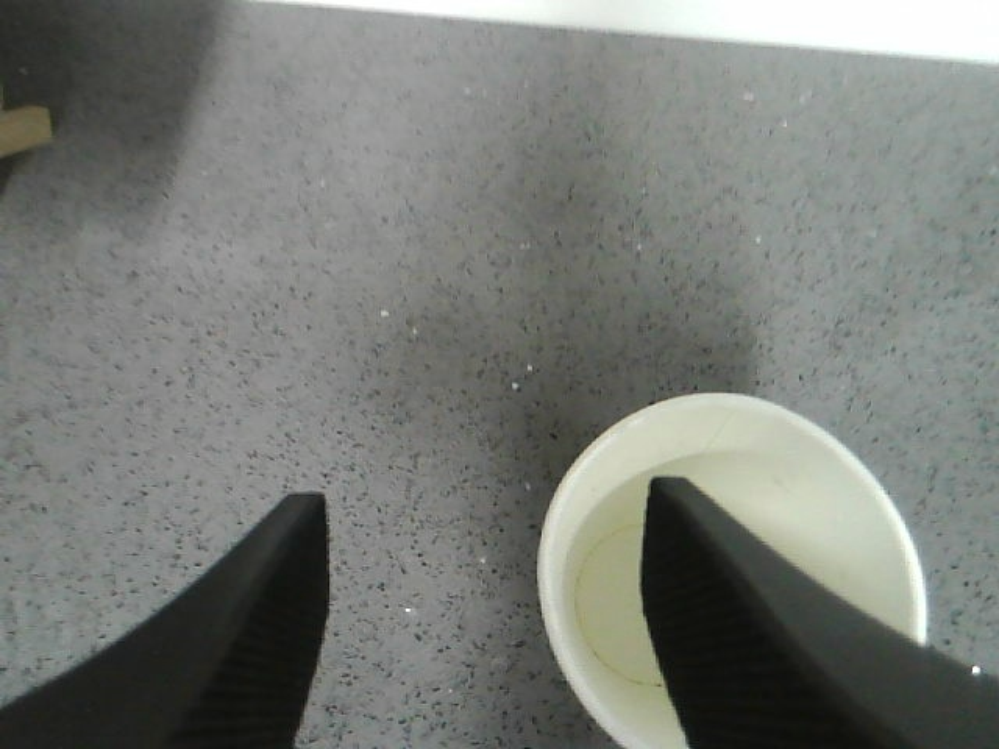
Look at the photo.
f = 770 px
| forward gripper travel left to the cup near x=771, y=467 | 3.2 inches |
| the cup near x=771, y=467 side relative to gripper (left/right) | right |
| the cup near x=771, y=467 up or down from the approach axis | down |
